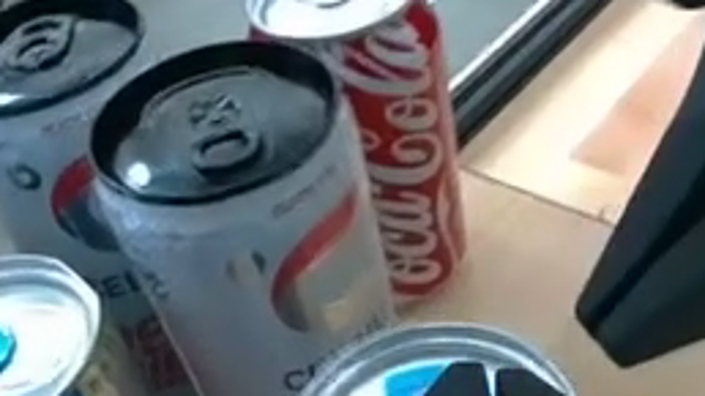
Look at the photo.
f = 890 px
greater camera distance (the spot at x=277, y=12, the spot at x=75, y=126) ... the spot at x=277, y=12
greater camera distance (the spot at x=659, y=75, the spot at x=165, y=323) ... the spot at x=659, y=75
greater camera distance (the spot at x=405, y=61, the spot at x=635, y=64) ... the spot at x=635, y=64
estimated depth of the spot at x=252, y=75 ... 8.0 inches
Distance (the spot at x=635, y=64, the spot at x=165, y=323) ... 15.5 inches
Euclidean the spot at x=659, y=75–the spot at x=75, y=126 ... 15.1 inches
